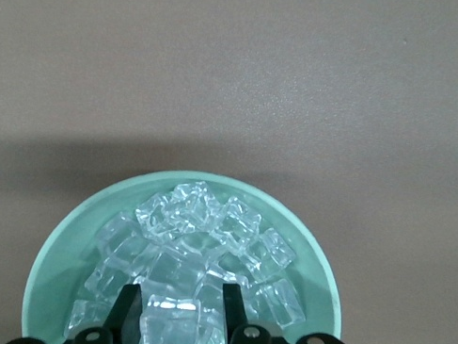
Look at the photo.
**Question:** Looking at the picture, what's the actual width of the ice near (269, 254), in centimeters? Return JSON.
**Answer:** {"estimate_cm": 2}

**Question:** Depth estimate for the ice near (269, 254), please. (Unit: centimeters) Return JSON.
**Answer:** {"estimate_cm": 17}

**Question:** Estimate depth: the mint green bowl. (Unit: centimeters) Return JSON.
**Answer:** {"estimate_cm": 17}

